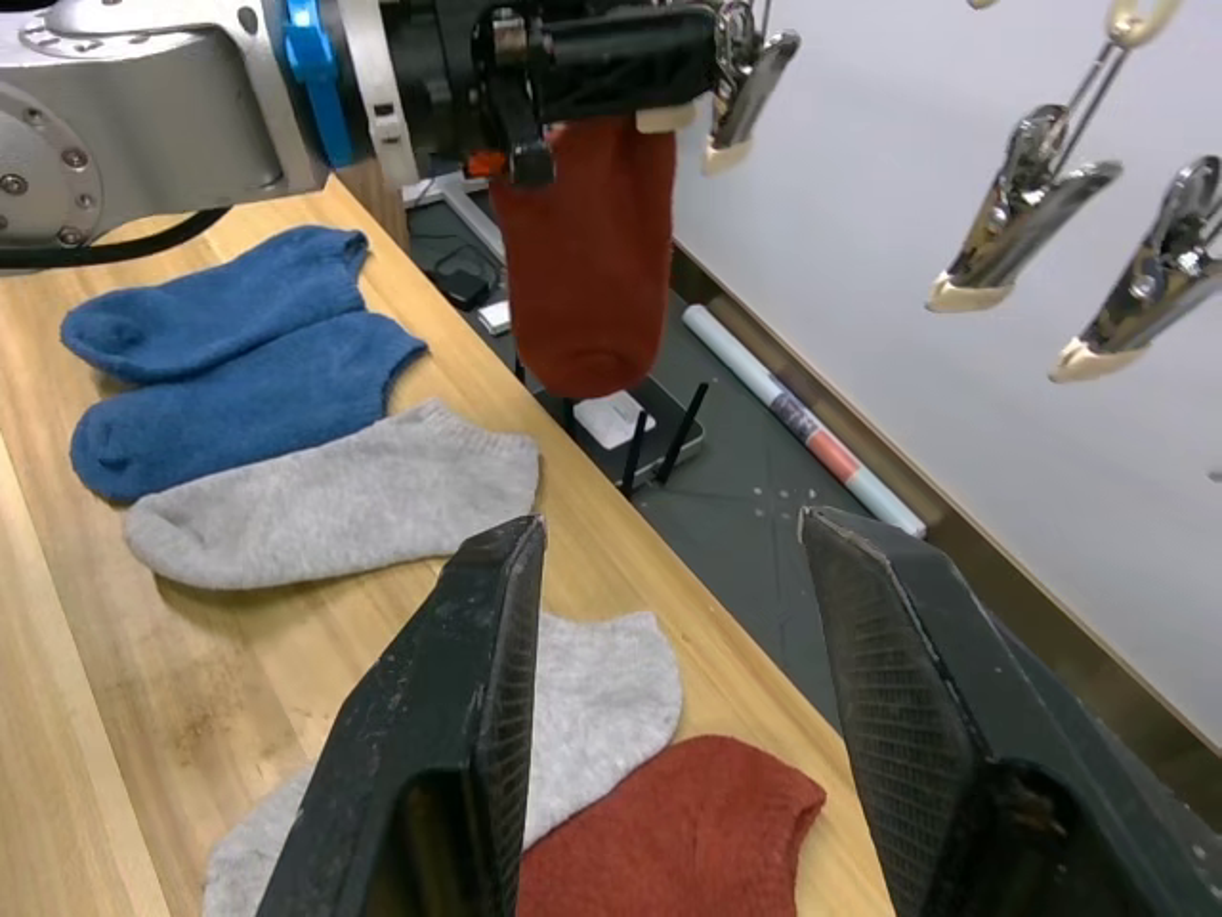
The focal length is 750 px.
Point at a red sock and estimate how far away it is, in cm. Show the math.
Location: (697, 835)
Edges: (562, 827), (808, 827)
Span in pixels = 808 - 562 = 246 px
True span: about 9.8 cm
Depth = focal length * true span / span in pixels = 750 * 9.8 / 246 = 29.9 cm
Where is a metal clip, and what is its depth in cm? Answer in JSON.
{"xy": [1173, 272], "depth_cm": 16.4}
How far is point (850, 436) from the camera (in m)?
1.22
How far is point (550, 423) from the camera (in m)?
0.42
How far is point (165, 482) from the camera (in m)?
0.36
